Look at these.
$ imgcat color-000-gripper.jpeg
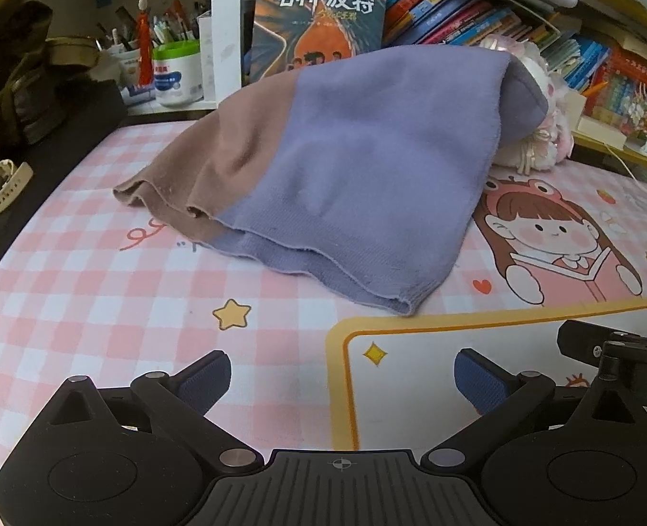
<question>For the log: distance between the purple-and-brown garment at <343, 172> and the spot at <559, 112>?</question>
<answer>0.335m</answer>
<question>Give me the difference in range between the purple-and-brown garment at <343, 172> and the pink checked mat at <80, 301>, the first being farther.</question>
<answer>0.076m</answer>
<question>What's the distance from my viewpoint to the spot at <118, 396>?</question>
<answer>0.082m</answer>
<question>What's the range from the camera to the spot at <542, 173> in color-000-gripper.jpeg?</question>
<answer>0.424m</answer>
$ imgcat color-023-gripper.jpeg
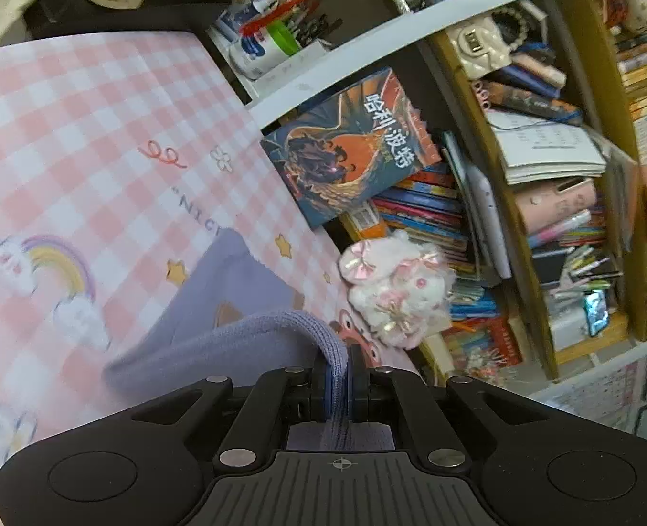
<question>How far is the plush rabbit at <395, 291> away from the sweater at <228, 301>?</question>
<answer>0.320m</answer>
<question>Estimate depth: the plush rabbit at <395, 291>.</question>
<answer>0.569m</answer>
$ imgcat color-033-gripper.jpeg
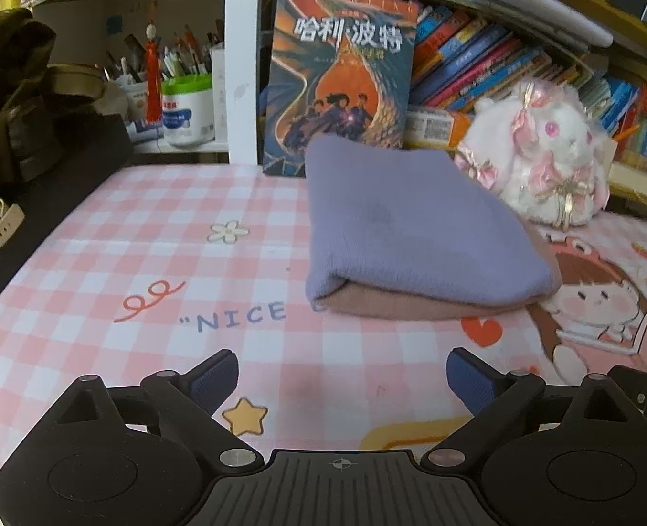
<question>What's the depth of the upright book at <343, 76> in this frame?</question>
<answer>0.352m</answer>
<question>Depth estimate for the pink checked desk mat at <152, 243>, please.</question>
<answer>0.301m</answer>
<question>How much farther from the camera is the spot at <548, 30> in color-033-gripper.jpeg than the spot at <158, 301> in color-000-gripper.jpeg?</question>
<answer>0.096m</answer>
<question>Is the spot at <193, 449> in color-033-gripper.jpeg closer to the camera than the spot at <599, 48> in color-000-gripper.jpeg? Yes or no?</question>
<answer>Yes</answer>
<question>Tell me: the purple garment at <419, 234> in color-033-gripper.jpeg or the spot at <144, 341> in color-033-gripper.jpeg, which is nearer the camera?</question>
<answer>The spot at <144, 341> in color-033-gripper.jpeg</answer>
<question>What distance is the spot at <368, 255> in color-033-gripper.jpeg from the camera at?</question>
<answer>0.220m</answer>
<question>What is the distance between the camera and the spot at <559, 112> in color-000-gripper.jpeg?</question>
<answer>0.375m</answer>
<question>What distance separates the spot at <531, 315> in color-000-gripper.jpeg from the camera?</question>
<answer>0.240m</answer>
